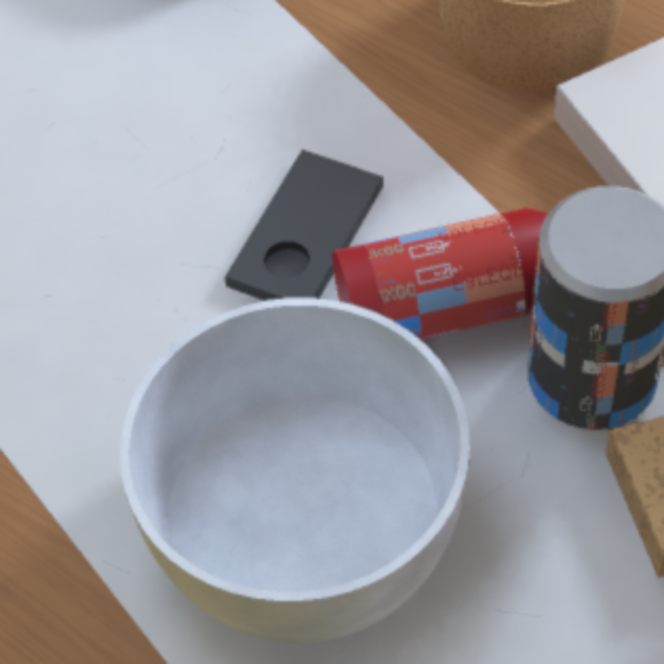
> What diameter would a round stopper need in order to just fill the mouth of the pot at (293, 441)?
~15 centimeters
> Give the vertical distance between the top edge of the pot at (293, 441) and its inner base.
~7 centimeters
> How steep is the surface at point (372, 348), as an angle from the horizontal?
~85°
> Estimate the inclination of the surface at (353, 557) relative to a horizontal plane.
~0°
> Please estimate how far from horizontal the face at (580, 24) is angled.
~88°
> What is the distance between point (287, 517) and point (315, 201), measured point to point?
~19 centimeters
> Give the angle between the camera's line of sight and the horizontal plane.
~56°
